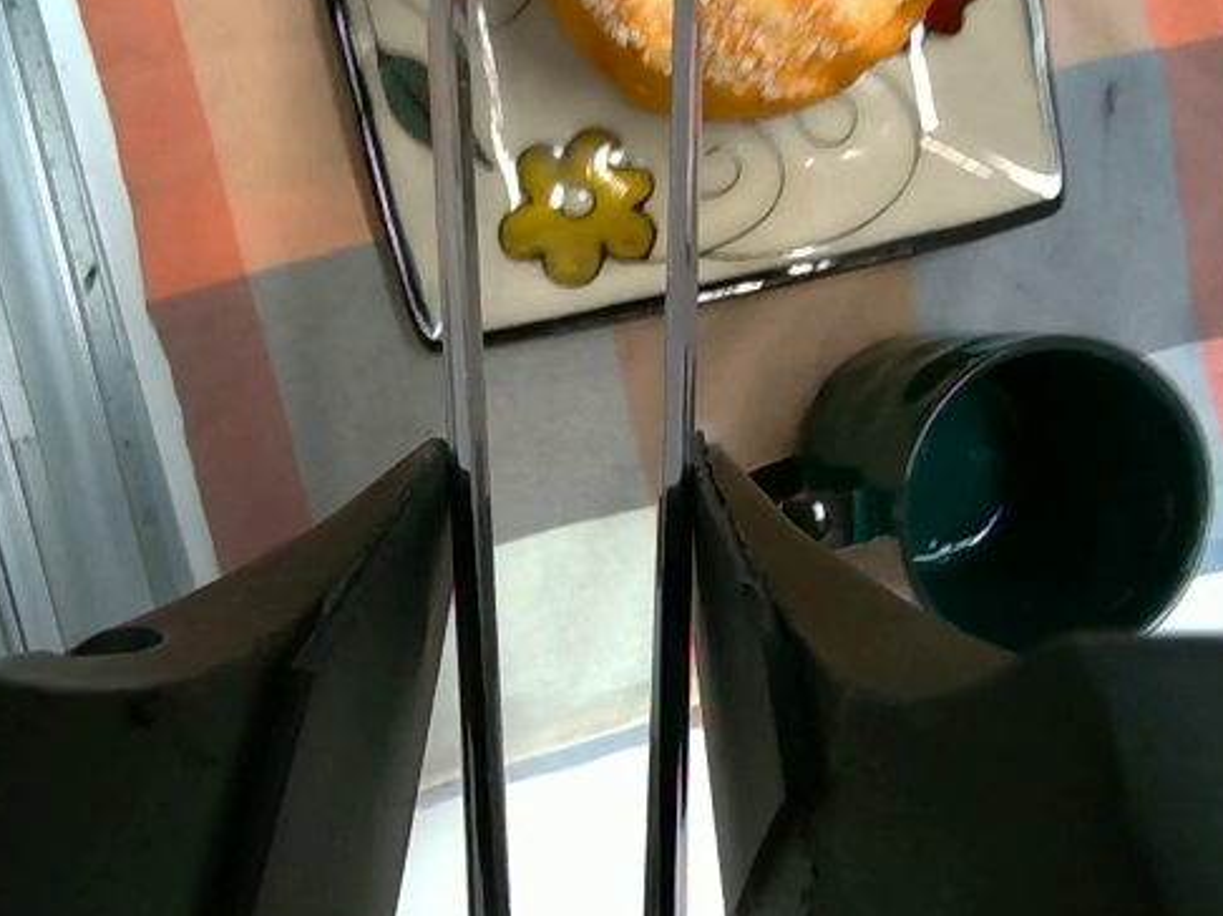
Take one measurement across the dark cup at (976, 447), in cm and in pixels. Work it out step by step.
Physical span ≈ 11.2 cm
Edge pixels: (843, 364), (1189, 580)
Apparent span = √((1189 - 843)² + (580 - 364)²) = 408 px
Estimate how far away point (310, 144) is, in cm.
29.6
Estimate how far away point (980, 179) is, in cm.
31.5
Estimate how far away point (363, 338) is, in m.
0.30
